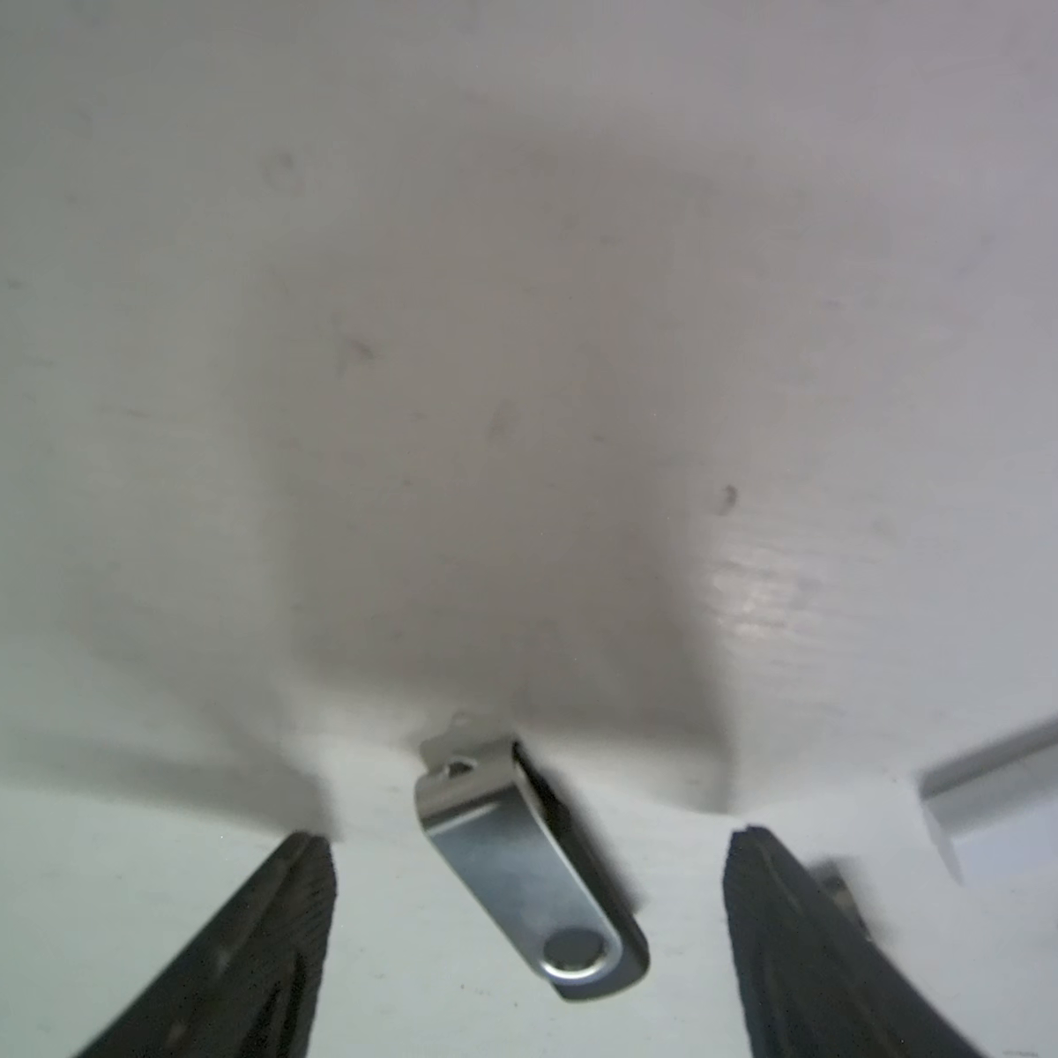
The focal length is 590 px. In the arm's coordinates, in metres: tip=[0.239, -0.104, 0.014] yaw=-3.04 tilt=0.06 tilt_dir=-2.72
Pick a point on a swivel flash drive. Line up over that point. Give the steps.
Swivel flash drive: pixel (534, 892)
Where the gripper would land: (538, 858)
Gap right in the picture ≈ -0.002 m
Gap up in the picture ≈ -0.005 m
Picture right, in the arm's axes = (cos(yaw), sin(yaw)) = (cos(-3.04), sin(-3.04)) = (-0.995, -0.101)
Picture up, in the arm's axes = (-sin(yaw), cos(yaw)) = (0.101, -0.995)
Move = gap right · picture right + gap up · picture up = -0.002 · (-0.995, -0.101) + (-0.005) · (0.101, -0.995) = (0.001, 0.005) m
Goal = tip + move = (0.239, -0.104) + (0.001, 0.005) = (0.240, -0.099) m
Length of the move = √(0.001² + 0.005²) = 0.005 m
Already lined up (within 0.02 m)? 0.005 < 0.02, so yes
